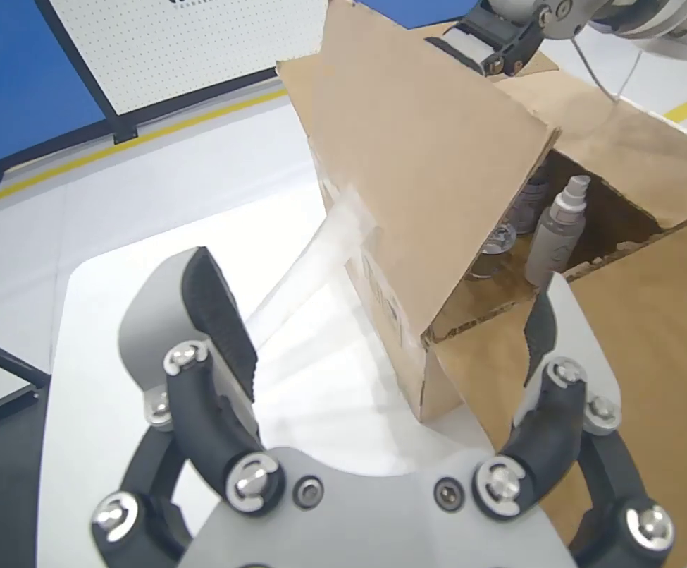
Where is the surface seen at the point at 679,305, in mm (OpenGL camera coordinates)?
(177, -12, -157)

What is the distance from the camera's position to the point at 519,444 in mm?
69

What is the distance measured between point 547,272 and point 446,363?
23.3 centimetres

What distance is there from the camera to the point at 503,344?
0.544ft

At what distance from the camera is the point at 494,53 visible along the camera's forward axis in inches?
6.18

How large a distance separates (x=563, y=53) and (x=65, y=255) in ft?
9.474

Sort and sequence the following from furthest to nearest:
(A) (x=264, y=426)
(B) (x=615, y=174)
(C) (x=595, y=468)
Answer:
(A) (x=264, y=426) > (B) (x=615, y=174) > (C) (x=595, y=468)

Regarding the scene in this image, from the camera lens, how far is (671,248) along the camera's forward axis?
17.8 cm

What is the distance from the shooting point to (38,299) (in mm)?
1380

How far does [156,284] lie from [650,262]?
9.60 inches

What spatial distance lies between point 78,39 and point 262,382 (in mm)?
2283

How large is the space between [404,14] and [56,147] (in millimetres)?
2317

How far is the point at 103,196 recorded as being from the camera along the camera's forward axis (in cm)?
176.4

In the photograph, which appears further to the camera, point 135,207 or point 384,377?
point 135,207

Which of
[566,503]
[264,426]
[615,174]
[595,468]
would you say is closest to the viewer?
[595,468]

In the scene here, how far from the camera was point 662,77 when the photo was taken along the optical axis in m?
1.610

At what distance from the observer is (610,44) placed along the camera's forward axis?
180.7cm

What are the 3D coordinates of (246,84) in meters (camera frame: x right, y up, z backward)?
(-0.631, 1.293, -2.115)

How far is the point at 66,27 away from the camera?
5.257ft

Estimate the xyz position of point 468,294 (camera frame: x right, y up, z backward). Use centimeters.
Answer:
(13.5, -1.2, -35.7)

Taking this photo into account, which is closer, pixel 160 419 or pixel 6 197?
pixel 160 419

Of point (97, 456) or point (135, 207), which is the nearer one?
point (97, 456)

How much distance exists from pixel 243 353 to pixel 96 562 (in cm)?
31.5
